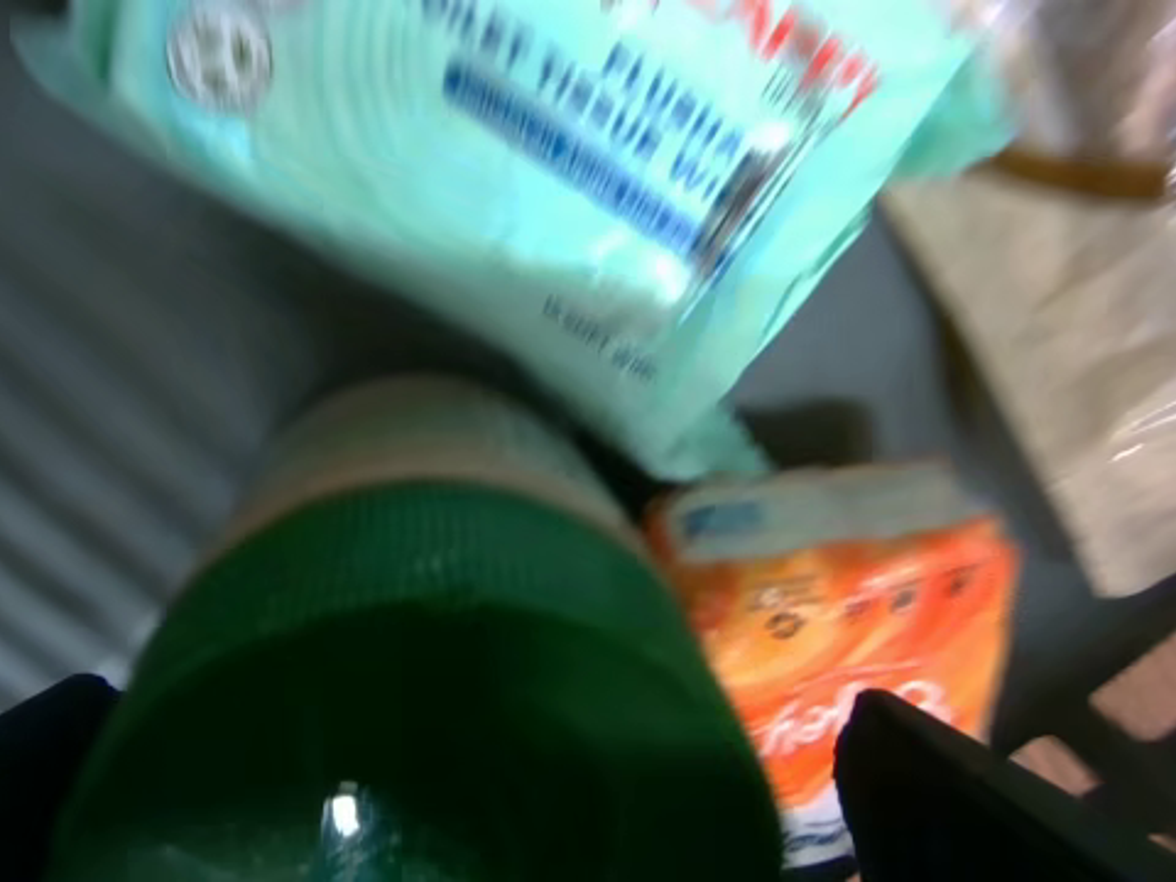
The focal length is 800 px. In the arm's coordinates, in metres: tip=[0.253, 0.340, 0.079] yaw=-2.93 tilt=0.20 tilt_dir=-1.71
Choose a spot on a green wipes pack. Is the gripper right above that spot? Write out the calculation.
Green wipes pack: pixel (591, 167)
Spot straight below the gripper: (457, 536)
Gap right in the image ~ 0.017 m
Gap up in the image ~ 0.066 m
Image right, in the arm's axes = (cos(yaw), sin(yaw)) = (cos(-2.93), sin(-2.93)) = (-0.978, -0.210)
Image up, in the arm's axes = (-sin(yaw), cos(yaw)) = (0.210, -0.978)
Move = gap right * image right + gap up * image up = 0.017 * (-0.978, -0.210) + 0.066 * (0.210, -0.978) = (-0.003, -0.068) m
Goal = tip + move = (0.253, 0.340) + (-0.003, -0.068) = (0.250, 0.272) m
Length of the move = sqrt((-0.003)**2 + (-0.068)**2) = 0.068 m
Lined up (within 0.02 m)? 0.068 >= 0.02, so no
